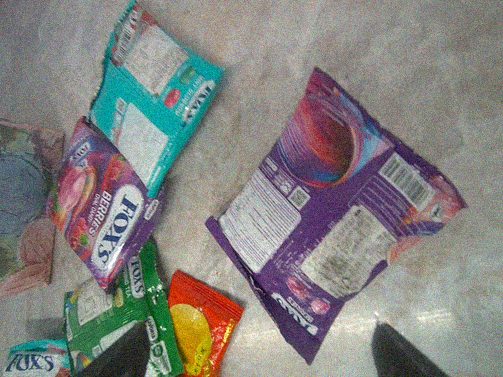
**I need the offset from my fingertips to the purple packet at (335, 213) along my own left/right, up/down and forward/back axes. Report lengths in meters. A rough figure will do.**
0.05 to the right, 0.01 up and 0.07 forward

